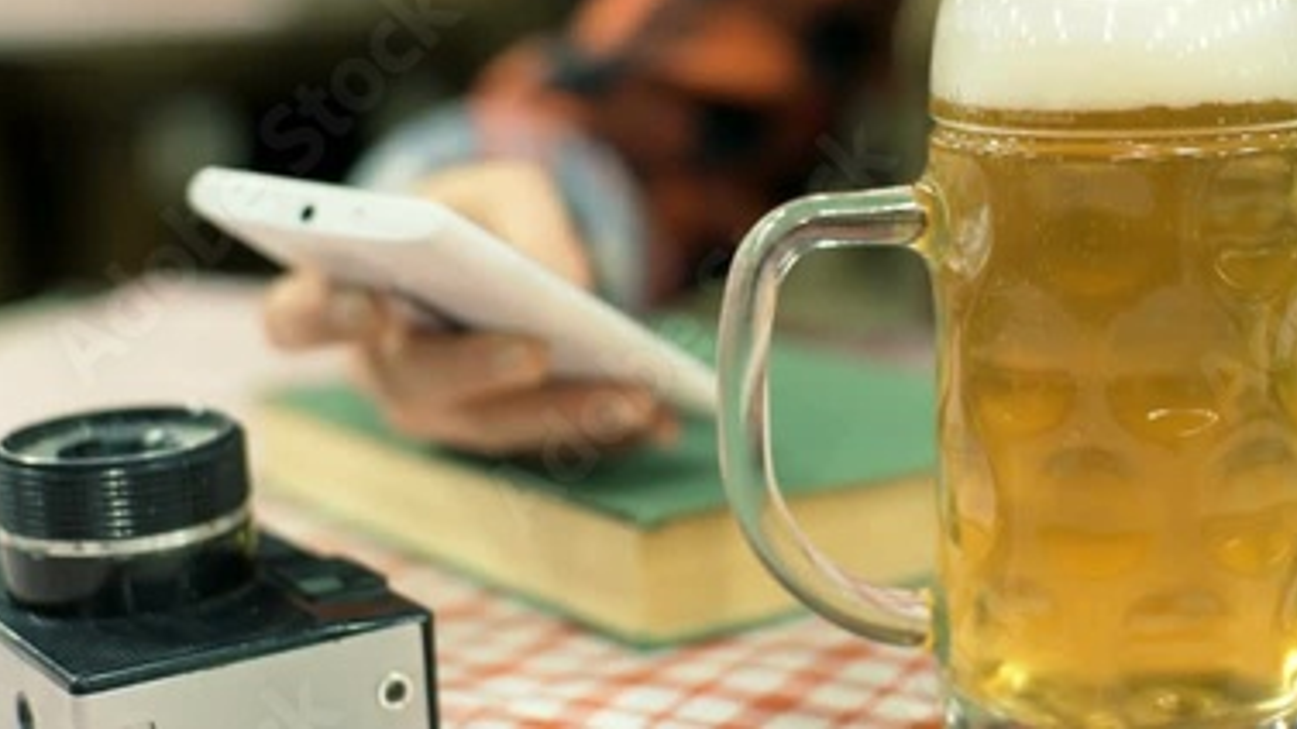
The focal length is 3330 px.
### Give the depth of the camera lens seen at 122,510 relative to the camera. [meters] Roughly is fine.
Roughly 0.72m from the viewpoint.

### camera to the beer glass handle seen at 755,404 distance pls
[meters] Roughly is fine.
0.70m from the camera.

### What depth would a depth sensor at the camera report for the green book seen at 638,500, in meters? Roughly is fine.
0.81m or so.

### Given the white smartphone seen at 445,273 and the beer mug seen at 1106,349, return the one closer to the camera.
the beer mug

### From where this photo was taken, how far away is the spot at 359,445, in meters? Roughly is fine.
About 0.91m from the camera.

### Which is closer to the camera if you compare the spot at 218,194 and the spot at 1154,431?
The spot at 1154,431 is closer to the camera.

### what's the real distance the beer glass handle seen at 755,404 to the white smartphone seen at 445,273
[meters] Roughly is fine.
Straight line: 0.11m.

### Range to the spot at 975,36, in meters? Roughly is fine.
The camera is 0.69m from the spot at 975,36.

